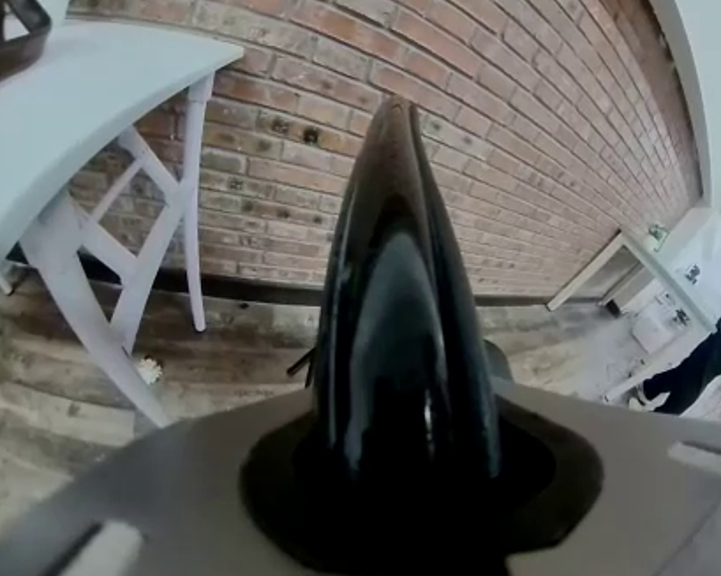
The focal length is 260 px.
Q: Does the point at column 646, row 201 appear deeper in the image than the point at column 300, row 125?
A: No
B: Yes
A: B
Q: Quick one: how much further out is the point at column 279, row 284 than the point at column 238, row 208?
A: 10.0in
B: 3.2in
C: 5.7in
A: A
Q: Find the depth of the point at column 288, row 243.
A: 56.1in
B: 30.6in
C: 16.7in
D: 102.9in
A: B
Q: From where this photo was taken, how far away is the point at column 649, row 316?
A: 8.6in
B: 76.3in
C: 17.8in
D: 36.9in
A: B
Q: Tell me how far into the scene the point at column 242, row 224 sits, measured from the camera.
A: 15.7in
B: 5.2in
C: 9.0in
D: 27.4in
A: D
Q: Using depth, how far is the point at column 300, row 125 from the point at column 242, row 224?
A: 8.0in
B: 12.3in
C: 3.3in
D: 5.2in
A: B
